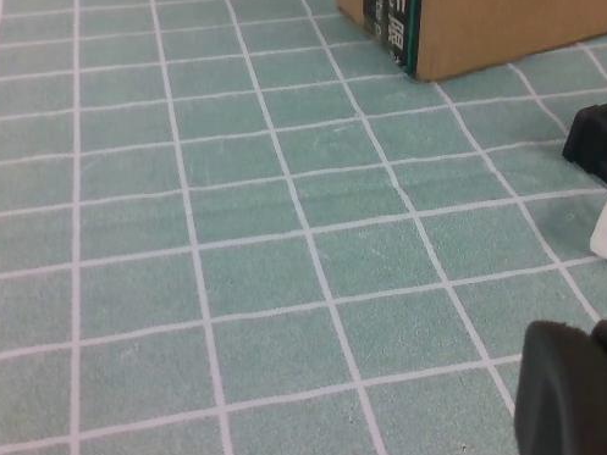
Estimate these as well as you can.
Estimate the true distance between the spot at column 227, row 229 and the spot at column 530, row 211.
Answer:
5.3 in.
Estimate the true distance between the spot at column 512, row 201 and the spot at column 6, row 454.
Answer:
9.0 in.
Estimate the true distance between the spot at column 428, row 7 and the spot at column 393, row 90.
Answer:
1.9 in.
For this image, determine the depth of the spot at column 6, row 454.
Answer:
9.4 in.
